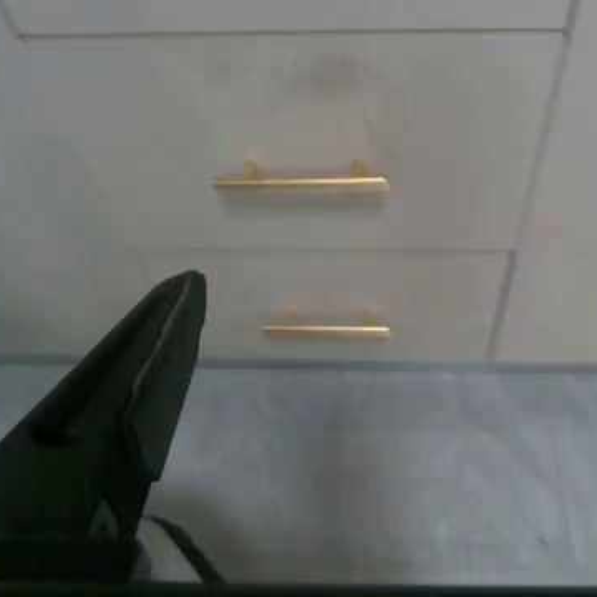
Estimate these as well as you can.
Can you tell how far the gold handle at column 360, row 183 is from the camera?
~48.2 cm
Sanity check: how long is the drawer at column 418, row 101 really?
~39.4 cm
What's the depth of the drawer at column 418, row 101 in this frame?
~41.9 cm
